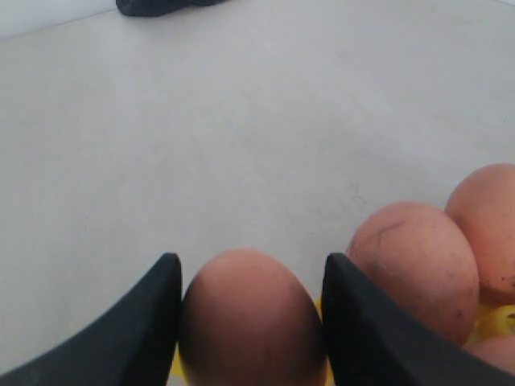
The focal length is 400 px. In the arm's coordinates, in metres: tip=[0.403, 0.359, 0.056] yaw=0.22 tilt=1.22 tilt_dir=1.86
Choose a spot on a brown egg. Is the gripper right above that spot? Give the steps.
Brown egg: pixel (251, 322)
Going straight down, the gripper lands at: (254, 281)
Error right in the image ≈ 0.001 m
Error up in the image ≈ -0.019 m
Image right, in the arm's axes = (cos(yaw), sin(yaw)) = (cos(0.22), sin(0.22)) = (0.976, 0.218)
Image up, in the arm's axes = (-sin(yaw), cos(yaw)) = (-0.218, 0.976)
Move = error right × image right + error up × image up = 0.001 × (0.976, 0.218) + (-0.019) × (-0.218, 0.976) = (0.005, -0.018) m
Target = tip + move = (0.403, 0.359) + (0.005, -0.018) = (0.408, 0.341) m
Length of the move = √(0.005² + (-0.018)²) = 0.019 m
Lined up (within 0.02 m)? 0.019 < 0.02, so yes
